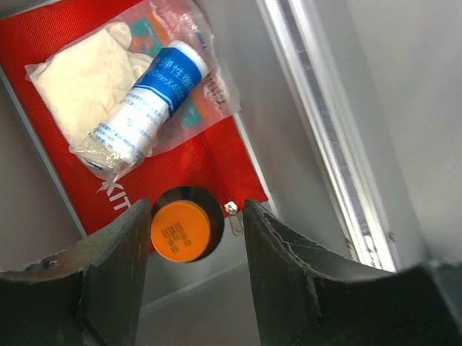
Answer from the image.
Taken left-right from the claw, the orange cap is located 0.007 meters left.
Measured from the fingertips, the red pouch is 0.097 meters away.
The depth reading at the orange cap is 0.153 meters.
